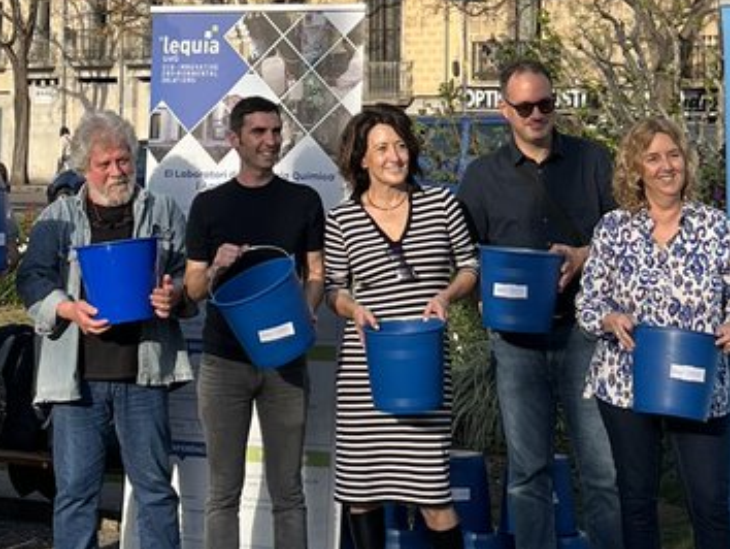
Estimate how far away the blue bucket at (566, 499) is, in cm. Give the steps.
Edge pixels: (562, 453), (567, 534)
Physical size: about 33.3 cm
Size in pixels = sqrt((567 - 562)^2 + (534 - 453)^2) = 81 px
Focal length: about 1940 px
Depth = focal length * physical size / size in pixels = 1940 * 33.3 / 81 = 797.6 cm
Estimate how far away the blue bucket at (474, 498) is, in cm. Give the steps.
Edge pixels: (467, 454), (474, 533)
Physical size: about 31.7 cm
Size in pixels = sqrt((474 - 467)^2 + (533 - 454)^2) = 79 px
Depth = focal length * physical size / size in pixels = 1940 * 31.7 / 79 = 778.5 cm
